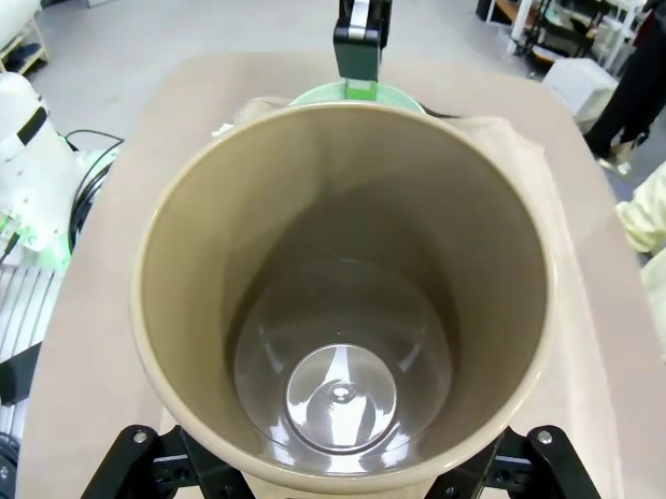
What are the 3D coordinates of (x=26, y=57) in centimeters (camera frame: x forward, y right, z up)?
(201.3, -229.8, 146.0)

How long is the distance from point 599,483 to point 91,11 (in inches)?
170.87

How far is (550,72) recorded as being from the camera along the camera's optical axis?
1.803 m

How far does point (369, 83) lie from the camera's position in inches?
9.83

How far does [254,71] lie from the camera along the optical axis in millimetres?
481

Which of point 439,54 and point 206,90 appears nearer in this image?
point 206,90

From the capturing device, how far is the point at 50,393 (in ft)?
0.819

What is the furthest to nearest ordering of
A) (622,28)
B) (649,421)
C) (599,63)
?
(599,63) → (622,28) → (649,421)

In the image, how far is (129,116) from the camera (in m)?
1.743

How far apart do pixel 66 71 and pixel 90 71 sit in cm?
28.7

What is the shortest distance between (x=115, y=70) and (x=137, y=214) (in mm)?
2325

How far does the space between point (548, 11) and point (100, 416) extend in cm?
272.5

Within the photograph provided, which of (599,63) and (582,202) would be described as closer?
(582,202)

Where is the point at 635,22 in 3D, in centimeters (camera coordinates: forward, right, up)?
(173.0, 203.6, 156.6)

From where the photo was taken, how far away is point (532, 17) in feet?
6.587

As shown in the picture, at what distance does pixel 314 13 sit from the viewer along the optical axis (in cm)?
239.1

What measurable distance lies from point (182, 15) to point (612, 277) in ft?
10.226

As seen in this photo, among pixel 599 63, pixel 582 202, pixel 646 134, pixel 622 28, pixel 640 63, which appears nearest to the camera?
pixel 582 202

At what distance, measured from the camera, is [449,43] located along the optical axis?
226.5 cm

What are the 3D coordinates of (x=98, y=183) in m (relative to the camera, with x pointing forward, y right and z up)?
(0.517, -0.357, 0.103)

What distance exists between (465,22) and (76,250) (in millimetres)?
3059

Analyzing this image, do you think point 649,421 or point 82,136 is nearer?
point 649,421

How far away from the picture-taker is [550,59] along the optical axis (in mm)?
2073
